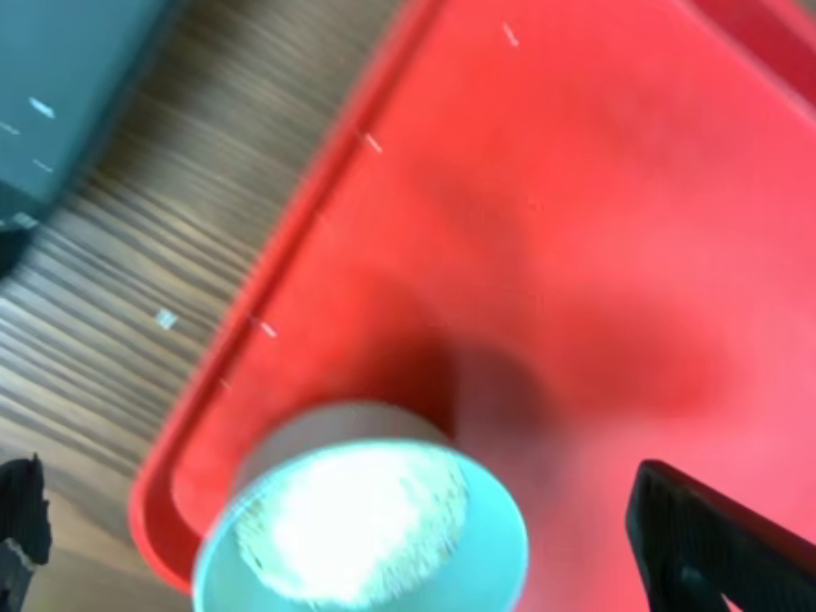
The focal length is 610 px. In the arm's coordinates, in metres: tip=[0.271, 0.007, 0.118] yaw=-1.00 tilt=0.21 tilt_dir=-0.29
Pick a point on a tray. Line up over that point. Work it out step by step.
Tray: pixel (598, 260)
Going straight down, the gripper lands at: (283, 268)
Gap right in the picture ≈ 0.123 m
Gap up in the picture ≈ -0.004 m
Picture right, in the arm's axes = (cos(yaw), sin(yaw)) = (cos(-1.00), sin(-1.00)) = (0.540, -0.841)
Picture up, in the arm's axes = (-sin(yaw), cos(yaw)) = (0.841, 0.540)
Move = gap right × picture right + gap up × picture up = 0.123 × (0.540, -0.841) + (-0.004) × (0.841, 0.540) = (0.063, -0.106) m
New position = tip + move = (0.271, 0.007) + (0.063, -0.106) = (0.334, -0.099) m
Distance to move = √(0.063² + (-0.106)²) = 0.123 m
Lined up before moving (within 0.02 m)? 0.123 ≥ 0.02, so no
